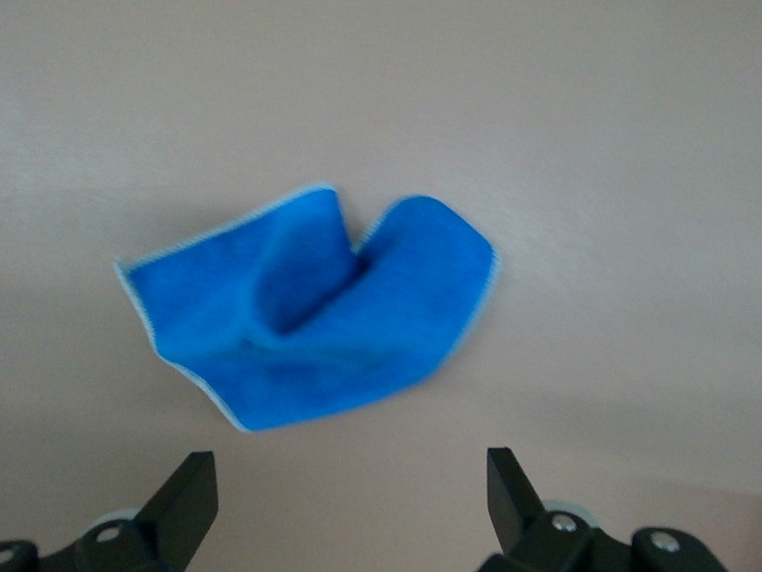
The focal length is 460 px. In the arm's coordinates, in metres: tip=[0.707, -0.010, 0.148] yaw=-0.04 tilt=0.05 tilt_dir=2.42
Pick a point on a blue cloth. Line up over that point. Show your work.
Blue cloth: pixel (294, 324)
Spot straight below the gripper: (373, 363)
Gap right in the image ≈ -0.047 m
Gap up in the image ≈ 0.028 m
Image right, in the arm's axes = (cos(yaw), sin(yaw)) = (cos(-0.04), sin(-0.04)) = (0.999, -0.040)
Image up, in the arm's axes = (-sin(yaw), cos(yaw)) = (0.040, 0.999)
Move = gap right × image right + gap up × image up = -0.047 × (0.999, -0.040) + 0.028 × (0.040, 0.999) = (-0.046, 0.030) m
Goal = tip + move = (0.707, -0.010) + (-0.046, 0.030) = (0.661, 0.020) m
Length of the move = √((-0.046)² + 0.030²) = 0.055 m
Lined up to begin with (within 0.02 m)? 0.055 ≥ 0.02, so no
